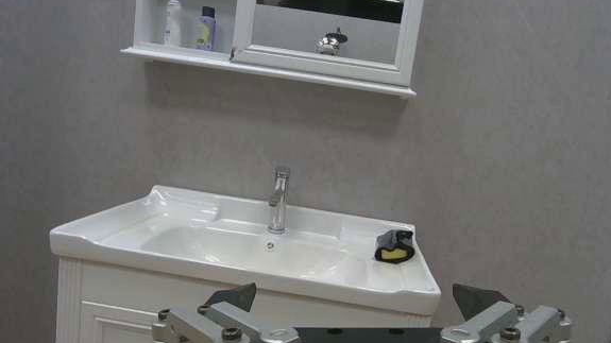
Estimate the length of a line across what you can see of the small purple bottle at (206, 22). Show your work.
True size: about 11.5 cm
Edge pixels: (204, 49), (208, 6)
Size in pixels = sqrt((208 - 204)^2 + (49 - 6)^2) = 43 px
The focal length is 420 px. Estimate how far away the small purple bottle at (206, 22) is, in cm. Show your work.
Distance = focal length * true size / size in pixels = 420 * 11.5 / 43 = 112.3 cm
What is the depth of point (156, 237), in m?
1.021
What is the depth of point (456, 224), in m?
1.252
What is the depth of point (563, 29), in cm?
113.3
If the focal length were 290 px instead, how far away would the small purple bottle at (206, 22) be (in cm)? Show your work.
Distance = focal length * true size / size in pixels = 290 * 11.5 / 43 = 77.6 cm
